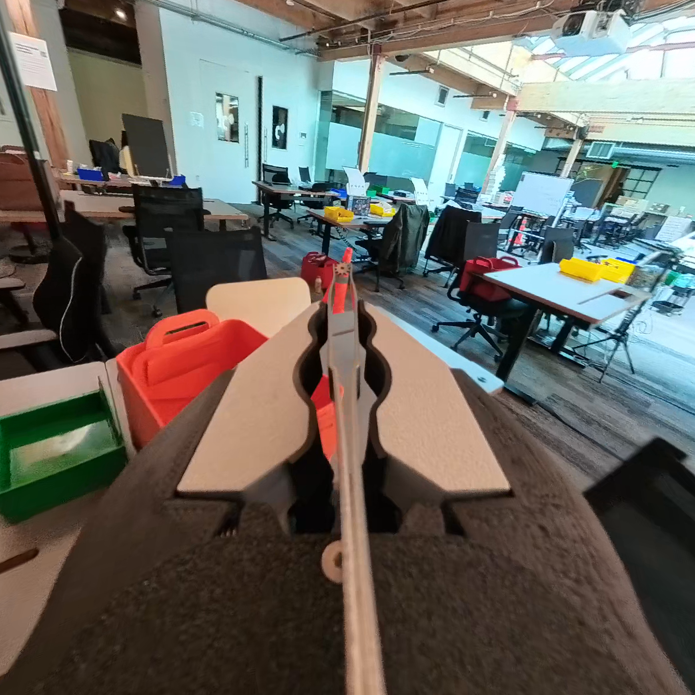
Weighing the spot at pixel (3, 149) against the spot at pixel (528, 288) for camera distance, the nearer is the spot at pixel (528, 288).
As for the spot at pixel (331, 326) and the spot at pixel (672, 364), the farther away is the spot at pixel (672, 364).
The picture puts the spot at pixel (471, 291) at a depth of 265 cm.
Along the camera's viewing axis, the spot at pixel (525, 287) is 218 cm out.
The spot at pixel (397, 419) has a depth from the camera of 8 cm.
